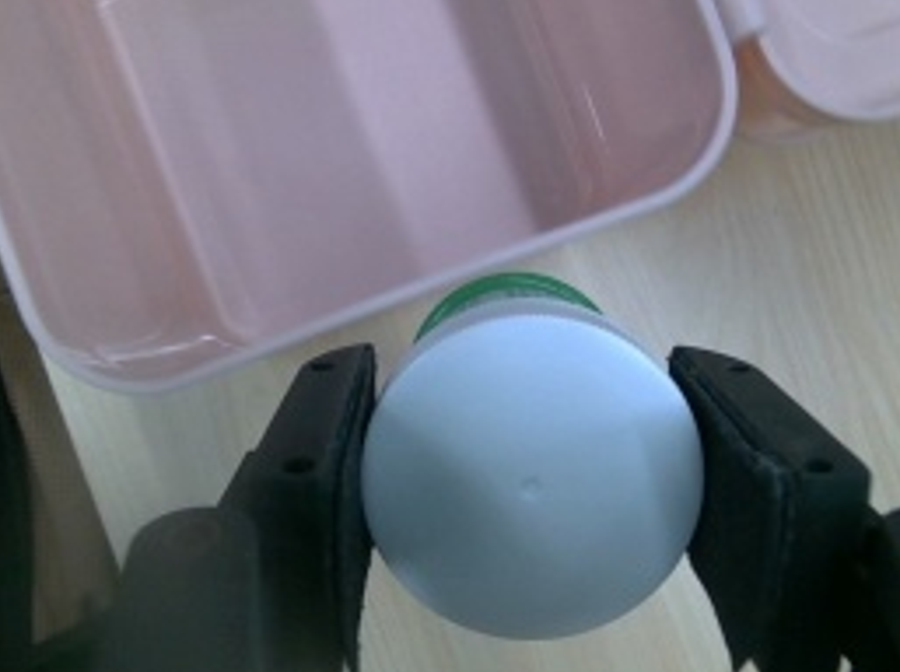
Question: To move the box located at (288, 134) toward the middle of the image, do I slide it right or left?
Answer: Right

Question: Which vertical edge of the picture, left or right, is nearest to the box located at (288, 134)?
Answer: Left

